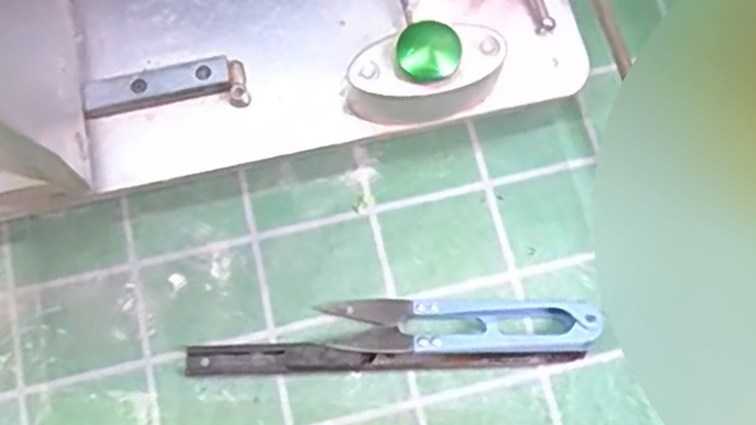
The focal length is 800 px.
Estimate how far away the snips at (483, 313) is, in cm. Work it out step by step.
Edges: (318, 311), (602, 313)
Real size: about 10.6 cm
Apparent size = sqrt((602 - 318)^2 + (313 - 311)^2) = 284 px
Depth = focal length * real size / apparent size = 800 * 10.6 / 284 = 29.9 cm
